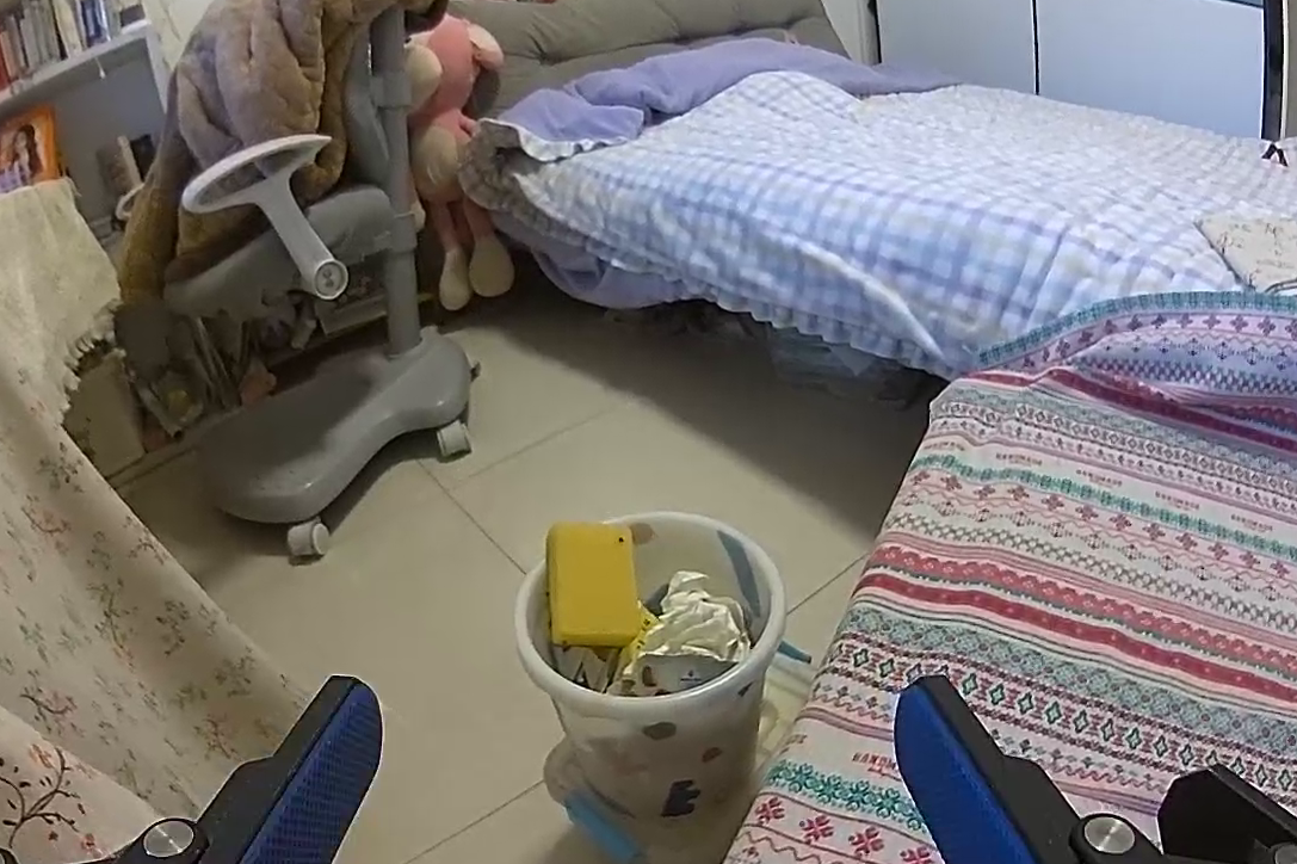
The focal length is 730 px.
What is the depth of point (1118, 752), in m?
0.330
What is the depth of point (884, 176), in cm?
90.8
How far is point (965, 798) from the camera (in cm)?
8.5
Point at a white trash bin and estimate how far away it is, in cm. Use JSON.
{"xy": [667, 756], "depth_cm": 47.8}
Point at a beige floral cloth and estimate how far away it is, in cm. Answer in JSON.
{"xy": [38, 702], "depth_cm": 30.9}
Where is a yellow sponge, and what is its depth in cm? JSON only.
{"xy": [594, 605], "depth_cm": 51.4}
